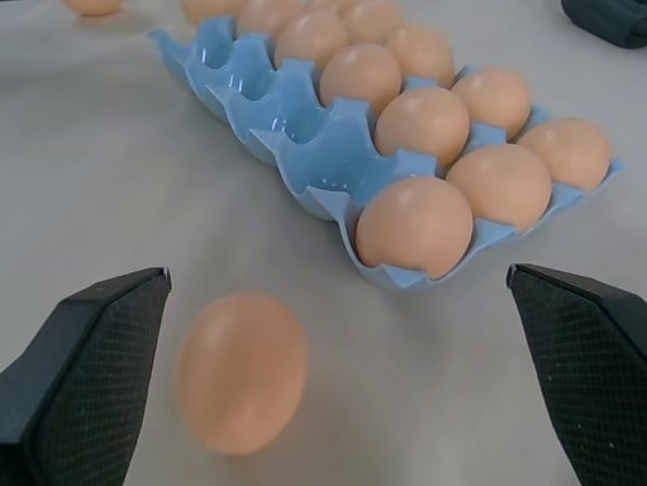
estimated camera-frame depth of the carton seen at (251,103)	25.3 cm
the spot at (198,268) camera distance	20.3 cm
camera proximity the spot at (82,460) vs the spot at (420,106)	the spot at (82,460)
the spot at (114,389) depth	7.3 cm
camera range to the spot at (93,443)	6.6 cm
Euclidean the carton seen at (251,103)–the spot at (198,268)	9.6 cm
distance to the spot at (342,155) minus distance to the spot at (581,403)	15.2 cm
